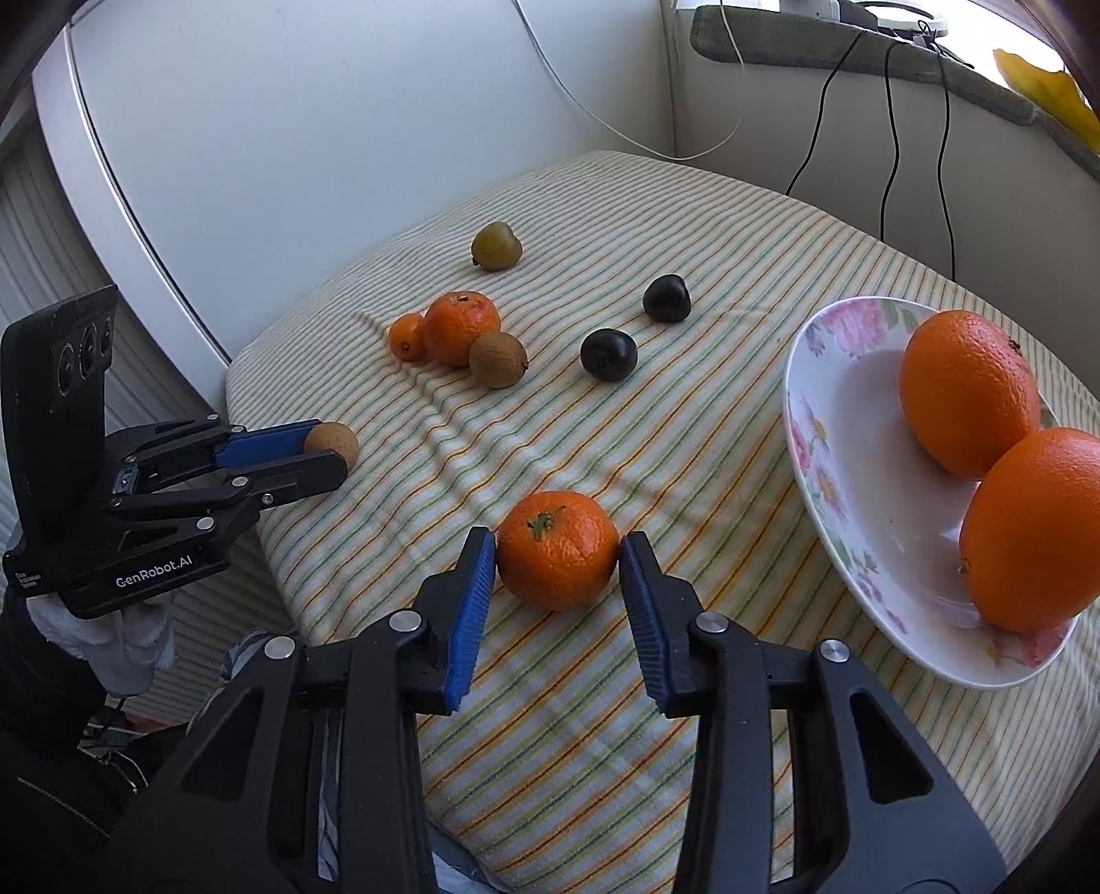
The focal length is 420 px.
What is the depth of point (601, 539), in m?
0.116
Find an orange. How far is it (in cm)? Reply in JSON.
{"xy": [555, 541], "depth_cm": 11.2}
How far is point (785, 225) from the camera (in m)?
0.250
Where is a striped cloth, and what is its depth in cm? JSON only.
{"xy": [559, 774], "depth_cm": 9.5}
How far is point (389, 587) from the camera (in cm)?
14.2
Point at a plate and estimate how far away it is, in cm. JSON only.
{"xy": [887, 514], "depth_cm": 12.0}
